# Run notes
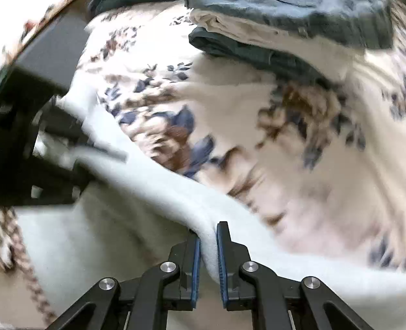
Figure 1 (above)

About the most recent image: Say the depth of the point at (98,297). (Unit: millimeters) It's about 50 mm away.
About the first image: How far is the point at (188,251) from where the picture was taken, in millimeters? It's about 82 mm away.
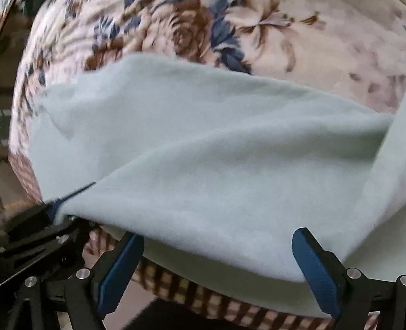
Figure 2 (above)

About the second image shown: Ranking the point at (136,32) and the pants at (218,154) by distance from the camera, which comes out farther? The point at (136,32) lies farther out.
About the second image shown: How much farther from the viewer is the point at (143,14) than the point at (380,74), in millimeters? Around 109 mm, I think.
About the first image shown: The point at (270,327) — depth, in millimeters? Approximately 38 mm.
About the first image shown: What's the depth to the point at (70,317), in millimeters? That's 39 mm.
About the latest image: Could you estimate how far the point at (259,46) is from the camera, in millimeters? Maybe 174 mm.
